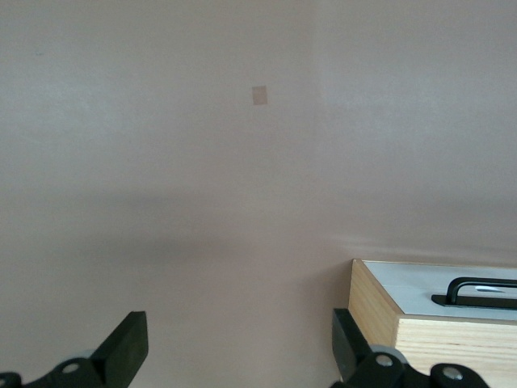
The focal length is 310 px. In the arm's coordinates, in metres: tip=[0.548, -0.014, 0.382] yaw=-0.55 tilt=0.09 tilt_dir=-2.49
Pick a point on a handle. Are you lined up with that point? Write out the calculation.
Handle: pixel (490, 302)
Going straight down, the gripper lands at: (262, 194)
Gap right in the picture ~ 0.301 m
Gap up in the picture ~ -0.120 m
Picture right, in the arm's axes = (cos(yaw), sin(yaw)) = (cos(-0.55), sin(-0.55)) = (0.853, -0.523)
Picture up, in the arm's axes = (-sin(yaw), cos(yaw)) = (0.523, 0.853)
Move = gap right * picture right + gap up * picture up = 0.301 * (0.853, -0.523) + (-0.120) * (0.523, 0.853) = (0.194, -0.260) m
Target = tip + move = (0.548, -0.014) + (0.194, -0.260) = (0.742, -0.274) m
Length of the move = sqrt(0.194**2 + (-0.260)**2) = 0.324 m
Lined up (within 0.02 m)? 0.324 >= 0.02, so no
